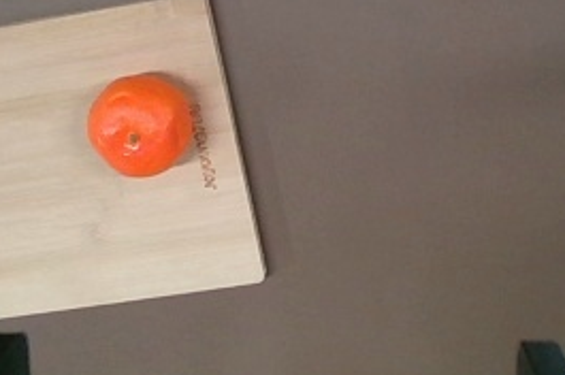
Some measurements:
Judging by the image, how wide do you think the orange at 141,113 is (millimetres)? Around 73 millimetres, I'd say.
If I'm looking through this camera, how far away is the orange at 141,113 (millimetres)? The depth is 579 millimetres.
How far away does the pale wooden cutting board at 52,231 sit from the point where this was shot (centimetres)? 66.5 centimetres, roughly.
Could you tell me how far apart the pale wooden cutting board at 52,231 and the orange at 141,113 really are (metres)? Somewhere around 0.160 metres.
